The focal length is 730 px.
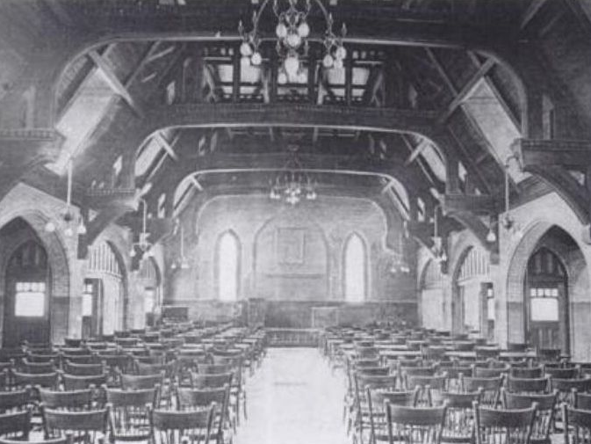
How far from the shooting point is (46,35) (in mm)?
11912

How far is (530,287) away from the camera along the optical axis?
18.8 m

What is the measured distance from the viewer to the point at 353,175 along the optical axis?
27.6 m

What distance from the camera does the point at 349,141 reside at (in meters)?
25.2

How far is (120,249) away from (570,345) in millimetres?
13063

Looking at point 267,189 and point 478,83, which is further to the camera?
point 267,189

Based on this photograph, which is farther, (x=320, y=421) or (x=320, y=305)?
(x=320, y=305)

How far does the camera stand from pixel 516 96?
47.9ft

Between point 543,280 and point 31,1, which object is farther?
point 543,280

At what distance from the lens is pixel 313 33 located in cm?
1225

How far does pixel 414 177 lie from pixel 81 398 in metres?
17.9

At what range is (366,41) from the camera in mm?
12396

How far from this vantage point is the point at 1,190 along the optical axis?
11.5m

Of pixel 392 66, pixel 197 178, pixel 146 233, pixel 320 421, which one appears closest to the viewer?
pixel 320 421

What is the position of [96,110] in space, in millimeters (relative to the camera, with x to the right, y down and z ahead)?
(-4357, -2438, 15988)

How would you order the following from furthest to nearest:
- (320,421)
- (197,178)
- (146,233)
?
(197,178) → (146,233) → (320,421)

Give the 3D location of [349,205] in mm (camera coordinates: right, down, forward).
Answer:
(2258, -703, 30867)

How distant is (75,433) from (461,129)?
42.5 ft

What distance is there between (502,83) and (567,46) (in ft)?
7.47

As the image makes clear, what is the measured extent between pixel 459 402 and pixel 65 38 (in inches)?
349

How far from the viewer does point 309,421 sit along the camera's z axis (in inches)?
416

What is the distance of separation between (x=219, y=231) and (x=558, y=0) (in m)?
20.9

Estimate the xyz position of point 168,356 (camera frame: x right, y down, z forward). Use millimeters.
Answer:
(-1952, 2059, 11212)
